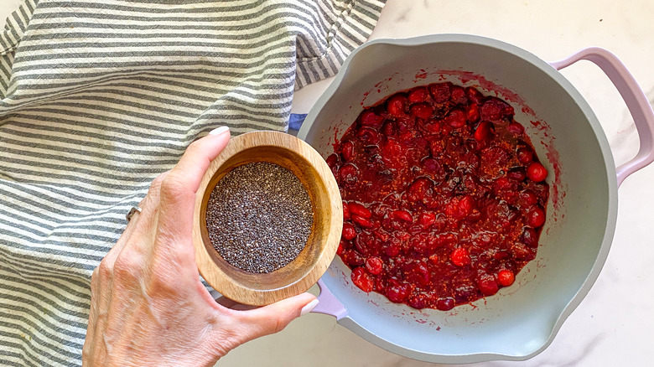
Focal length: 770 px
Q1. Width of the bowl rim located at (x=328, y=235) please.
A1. 3.4 inches

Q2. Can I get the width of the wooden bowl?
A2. 3.4 inches

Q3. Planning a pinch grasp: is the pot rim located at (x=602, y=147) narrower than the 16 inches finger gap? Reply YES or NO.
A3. YES

